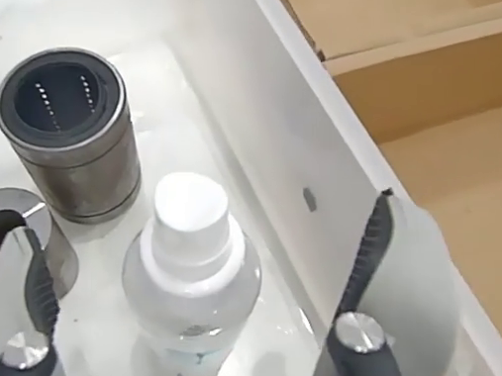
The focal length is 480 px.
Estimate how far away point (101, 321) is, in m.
0.224
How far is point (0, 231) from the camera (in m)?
0.193
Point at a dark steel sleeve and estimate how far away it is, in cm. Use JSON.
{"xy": [67, 137], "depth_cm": 17.8}
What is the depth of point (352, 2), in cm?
29.9
